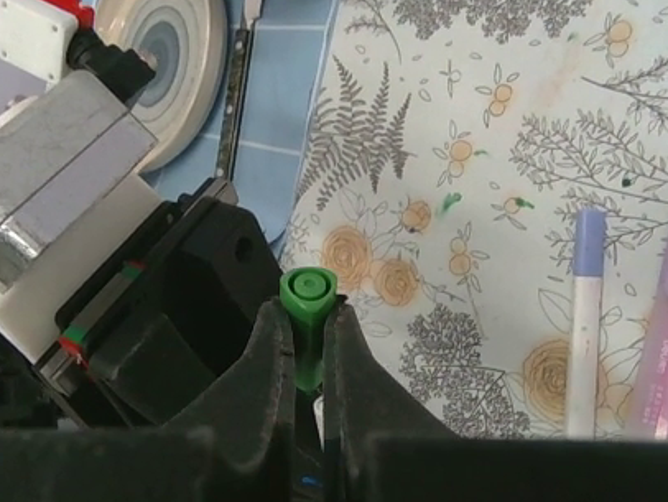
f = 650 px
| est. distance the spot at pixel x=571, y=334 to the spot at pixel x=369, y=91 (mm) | 185 |
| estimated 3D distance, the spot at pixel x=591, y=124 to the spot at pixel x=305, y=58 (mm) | 198 |
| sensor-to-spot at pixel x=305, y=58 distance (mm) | 424 |
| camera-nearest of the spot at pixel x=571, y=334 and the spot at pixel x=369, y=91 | spot at pixel x=571, y=334 |
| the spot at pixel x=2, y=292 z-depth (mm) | 150 |
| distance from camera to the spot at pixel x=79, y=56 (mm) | 151 |
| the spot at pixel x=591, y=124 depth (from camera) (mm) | 302 |
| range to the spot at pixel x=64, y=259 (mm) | 167 |
